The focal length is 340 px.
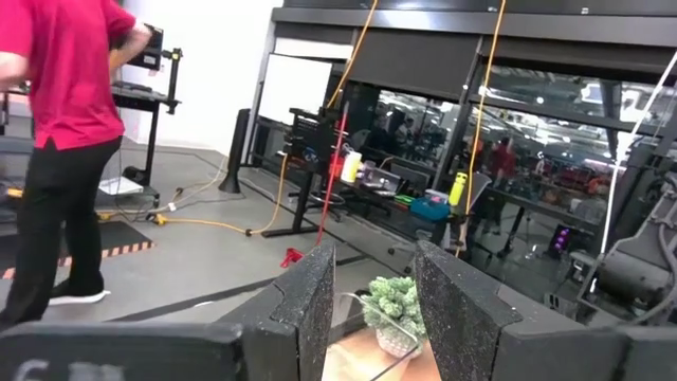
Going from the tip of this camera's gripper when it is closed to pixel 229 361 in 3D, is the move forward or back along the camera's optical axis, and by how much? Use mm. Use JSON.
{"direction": "back", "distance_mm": 74}

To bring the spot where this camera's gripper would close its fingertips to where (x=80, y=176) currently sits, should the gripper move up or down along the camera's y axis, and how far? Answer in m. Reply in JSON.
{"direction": "up", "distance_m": 0.089}

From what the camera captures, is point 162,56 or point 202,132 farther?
point 202,132

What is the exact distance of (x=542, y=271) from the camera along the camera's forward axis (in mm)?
3406

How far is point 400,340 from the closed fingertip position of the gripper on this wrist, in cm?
52.5

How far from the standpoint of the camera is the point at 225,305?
2.033m

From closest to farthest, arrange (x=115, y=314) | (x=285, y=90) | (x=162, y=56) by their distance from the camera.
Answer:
(x=115, y=314) < (x=162, y=56) < (x=285, y=90)

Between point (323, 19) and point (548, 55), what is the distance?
100.51 inches

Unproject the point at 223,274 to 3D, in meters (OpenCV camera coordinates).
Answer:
(-0.805, 0.552, 2.326)

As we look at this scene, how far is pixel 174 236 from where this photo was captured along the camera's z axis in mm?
2625

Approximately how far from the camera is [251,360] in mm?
39

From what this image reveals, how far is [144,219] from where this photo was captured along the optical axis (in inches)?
108.13

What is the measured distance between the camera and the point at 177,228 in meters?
2.772

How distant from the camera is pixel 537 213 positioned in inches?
133.94

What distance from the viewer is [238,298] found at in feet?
6.955

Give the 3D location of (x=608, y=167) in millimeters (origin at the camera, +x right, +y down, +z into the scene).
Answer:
(2423, -235, 3069)

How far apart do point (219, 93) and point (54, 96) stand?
12.171ft

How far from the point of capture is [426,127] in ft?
12.077

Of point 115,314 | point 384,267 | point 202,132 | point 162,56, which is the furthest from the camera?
point 202,132

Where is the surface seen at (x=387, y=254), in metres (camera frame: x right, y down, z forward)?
(0.460, 0.610, 3.432)

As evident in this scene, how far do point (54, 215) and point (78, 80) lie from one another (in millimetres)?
544

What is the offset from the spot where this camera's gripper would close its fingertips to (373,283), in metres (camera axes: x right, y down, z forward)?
(0.050, 0.147, 0.525)

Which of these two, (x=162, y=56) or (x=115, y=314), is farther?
(x=162, y=56)

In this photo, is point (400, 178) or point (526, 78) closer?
point (400, 178)

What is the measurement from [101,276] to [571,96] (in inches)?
152.24

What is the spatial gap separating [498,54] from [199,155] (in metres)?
4.031

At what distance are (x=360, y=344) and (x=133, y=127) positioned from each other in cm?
438.7
